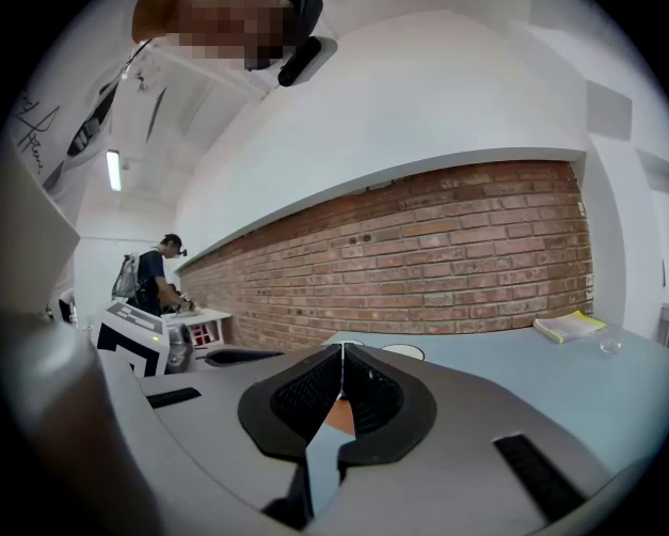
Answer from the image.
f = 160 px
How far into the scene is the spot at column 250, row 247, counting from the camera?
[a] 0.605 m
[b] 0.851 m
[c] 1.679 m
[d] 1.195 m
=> [d]
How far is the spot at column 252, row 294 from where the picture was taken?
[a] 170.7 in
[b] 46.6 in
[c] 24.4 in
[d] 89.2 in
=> [b]
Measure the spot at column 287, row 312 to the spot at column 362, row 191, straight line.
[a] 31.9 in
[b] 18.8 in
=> [a]
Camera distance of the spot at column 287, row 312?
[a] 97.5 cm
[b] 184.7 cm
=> [a]
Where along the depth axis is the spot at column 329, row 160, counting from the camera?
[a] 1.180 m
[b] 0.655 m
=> [b]
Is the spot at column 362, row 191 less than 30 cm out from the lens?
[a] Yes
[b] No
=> [b]
